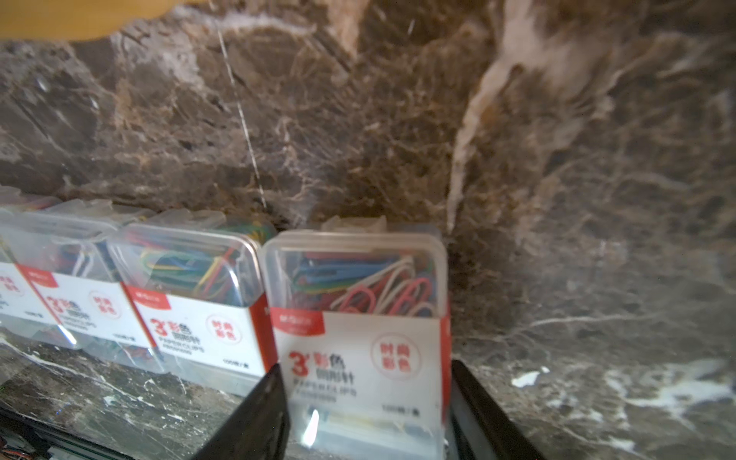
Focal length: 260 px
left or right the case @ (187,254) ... left
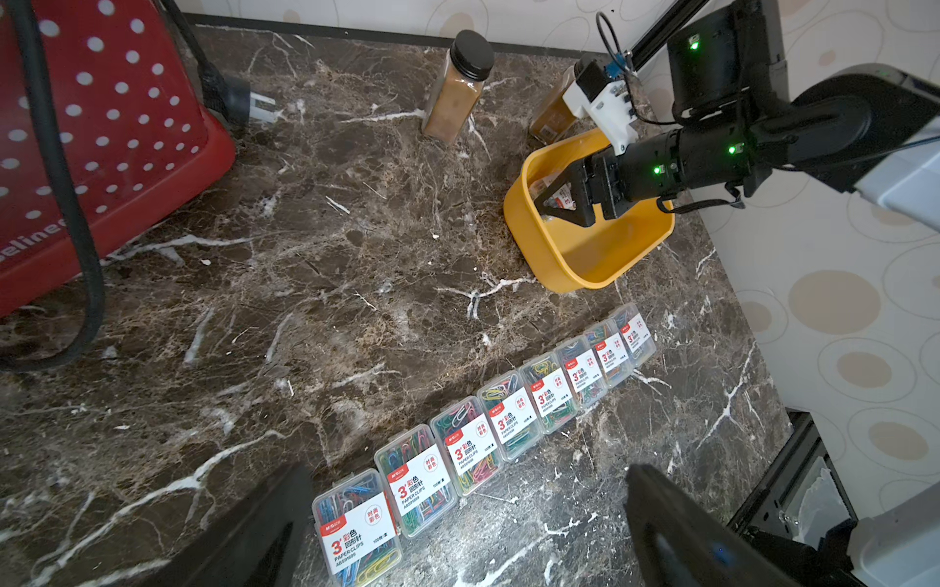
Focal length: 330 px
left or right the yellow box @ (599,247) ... right
